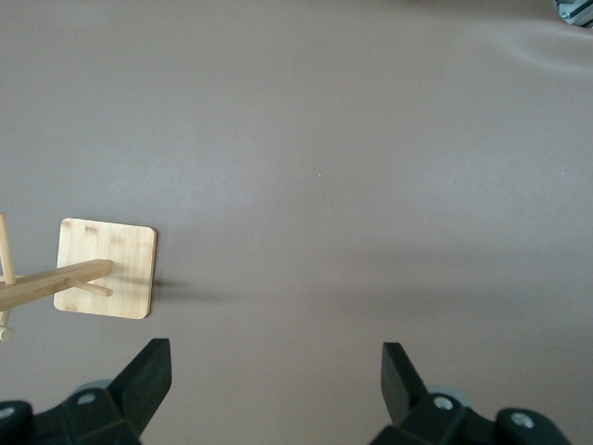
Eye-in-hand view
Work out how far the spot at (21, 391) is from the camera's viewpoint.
62.8 cm.

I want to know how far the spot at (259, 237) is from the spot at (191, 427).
Around 36.2 cm, point to point.

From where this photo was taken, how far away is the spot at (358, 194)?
Somewhere near 63.0 cm.

